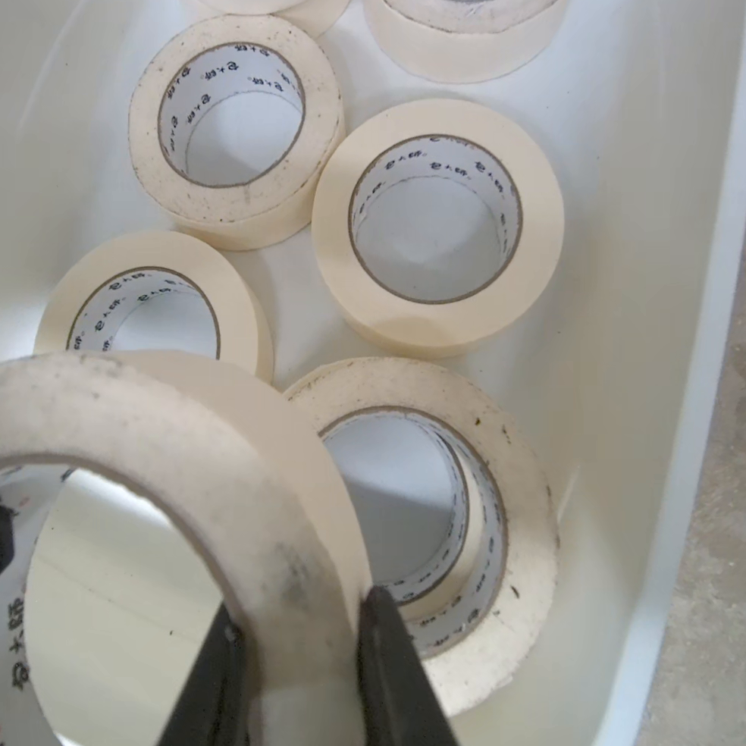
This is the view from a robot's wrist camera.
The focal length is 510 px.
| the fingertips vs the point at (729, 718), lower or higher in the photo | higher |
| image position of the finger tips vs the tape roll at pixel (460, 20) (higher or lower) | lower |
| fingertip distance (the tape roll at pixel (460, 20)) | 11in |
